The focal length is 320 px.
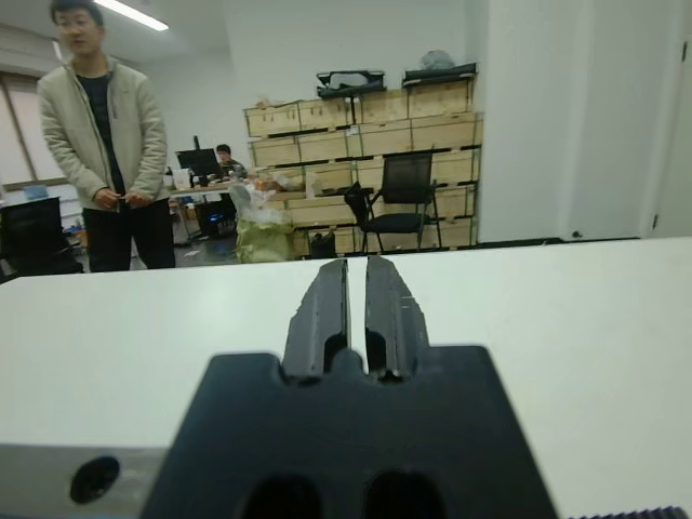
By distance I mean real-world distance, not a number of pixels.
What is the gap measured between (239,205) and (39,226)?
134.2 cm

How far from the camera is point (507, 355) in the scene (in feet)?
0.97

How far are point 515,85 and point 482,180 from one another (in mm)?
696

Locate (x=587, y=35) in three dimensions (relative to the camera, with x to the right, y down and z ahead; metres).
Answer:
(1.619, -1.705, 2.191)

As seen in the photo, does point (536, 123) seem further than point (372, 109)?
No

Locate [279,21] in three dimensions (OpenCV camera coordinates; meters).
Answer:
(-0.727, -2.396, 2.970)

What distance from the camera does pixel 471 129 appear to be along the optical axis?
2704mm

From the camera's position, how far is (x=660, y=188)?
244.8 cm

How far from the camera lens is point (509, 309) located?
373mm

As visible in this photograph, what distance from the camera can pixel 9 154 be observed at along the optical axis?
3492 mm

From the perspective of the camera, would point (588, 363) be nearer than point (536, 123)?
Yes

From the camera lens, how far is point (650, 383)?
0.25 m

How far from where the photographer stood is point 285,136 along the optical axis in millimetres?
3156

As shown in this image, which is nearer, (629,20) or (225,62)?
(629,20)

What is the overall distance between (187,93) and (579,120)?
4087 mm

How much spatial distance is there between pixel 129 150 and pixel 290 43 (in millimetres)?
2422

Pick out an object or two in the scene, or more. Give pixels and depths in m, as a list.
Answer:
- person [103,152]: 1.283 m

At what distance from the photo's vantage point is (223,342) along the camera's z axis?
365mm
